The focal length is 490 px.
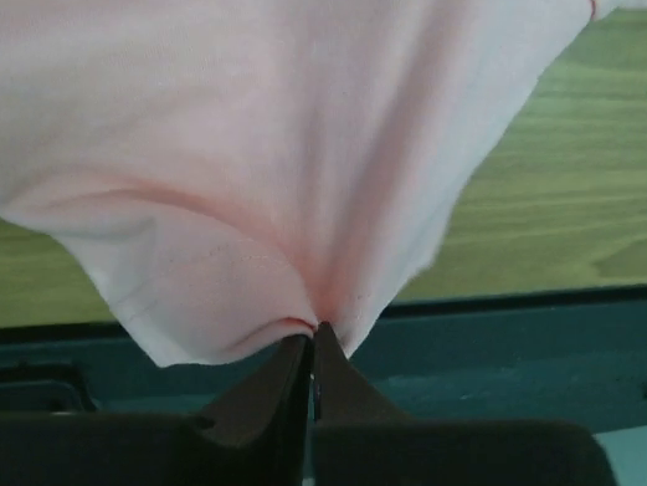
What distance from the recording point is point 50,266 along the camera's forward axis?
0.168 m

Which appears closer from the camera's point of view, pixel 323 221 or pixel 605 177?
pixel 323 221

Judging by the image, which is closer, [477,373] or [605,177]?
[605,177]

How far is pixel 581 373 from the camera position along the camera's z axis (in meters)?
0.274

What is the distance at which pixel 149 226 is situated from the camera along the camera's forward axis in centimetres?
15.2

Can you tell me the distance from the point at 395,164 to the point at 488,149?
0.038 meters

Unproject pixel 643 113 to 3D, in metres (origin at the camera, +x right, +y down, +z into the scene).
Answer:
(0.119, -0.048, 0.180)

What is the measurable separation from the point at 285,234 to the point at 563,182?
0.373 feet

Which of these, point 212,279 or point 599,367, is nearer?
point 212,279

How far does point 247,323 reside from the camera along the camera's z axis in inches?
6.15

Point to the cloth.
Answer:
(266, 153)

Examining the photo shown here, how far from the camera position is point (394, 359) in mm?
233

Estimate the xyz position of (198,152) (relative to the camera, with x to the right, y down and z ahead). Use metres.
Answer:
(-0.038, -0.027, 0.150)

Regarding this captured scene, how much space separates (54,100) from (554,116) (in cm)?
16.1

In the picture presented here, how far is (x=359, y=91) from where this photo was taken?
0.147m

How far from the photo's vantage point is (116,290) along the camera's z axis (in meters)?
0.161

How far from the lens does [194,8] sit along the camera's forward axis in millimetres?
131

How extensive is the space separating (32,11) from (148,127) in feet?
0.124
